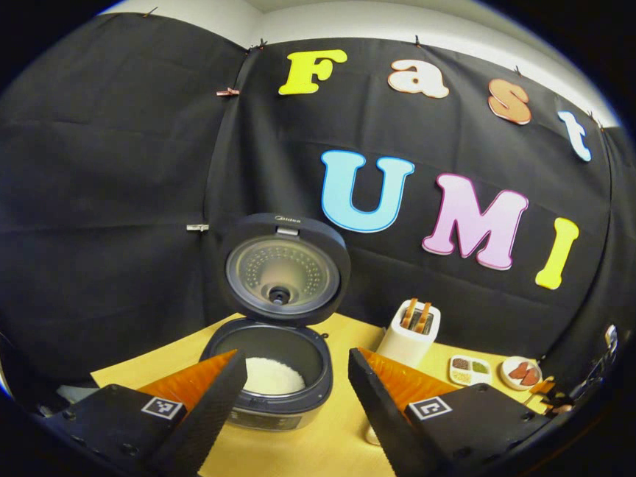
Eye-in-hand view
### Guess how far the open black rice cooker at [271, 389] is from the lens. Give it in centimeters.
36.9 centimeters.

### How far is pixel [246, 156] from pixel [358, 85]? Give it in centimeters.
58.1 centimeters.

### How far away does pixel [367, 323] sit from the point where this was shot? Give it in centimeters.
81.8 centimeters.

### So how far away from us is pixel [358, 85] in this picture? Give it in centimeters.
73.4 centimeters.

### Compute the depth of pixel [183, 285] in camera coordinates. Give it in centimeters.
92.7 centimeters.

### Find how much deeper pixel [155, 237] is than pixel [422, 98] in this image. Give it in centimeters.
11.4 centimeters.

### So how far away from us is pixel [478, 147] in this picture? Give it in centimeters.
59.4 centimeters.

